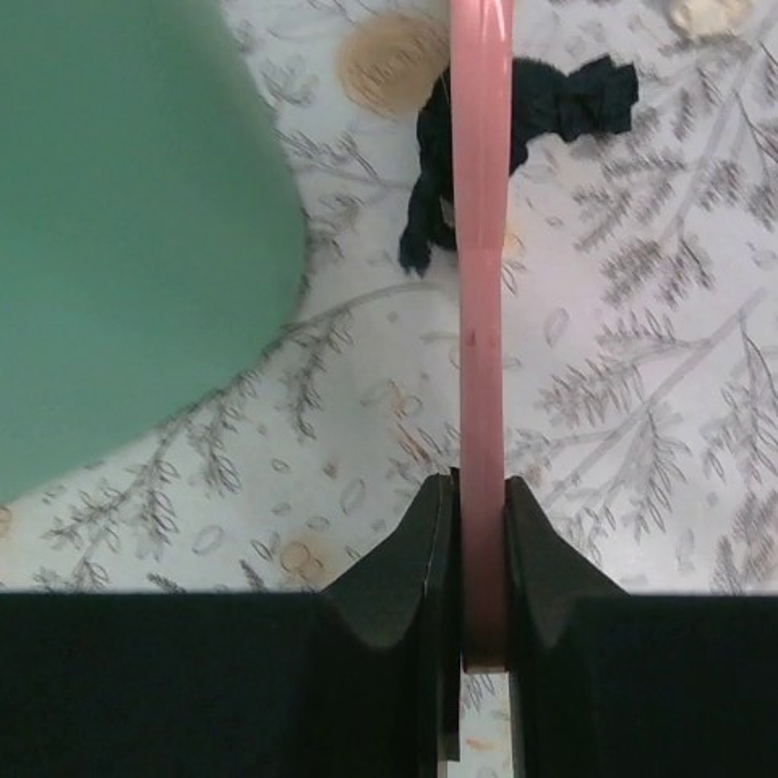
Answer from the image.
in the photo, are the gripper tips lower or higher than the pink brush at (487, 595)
In the photo, the gripper tips appear higher than the pink brush at (487, 595).

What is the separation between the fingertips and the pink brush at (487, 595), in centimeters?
Estimated at 4.6 cm.

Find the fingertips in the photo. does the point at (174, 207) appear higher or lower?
The point at (174, 207) is higher in the photo.

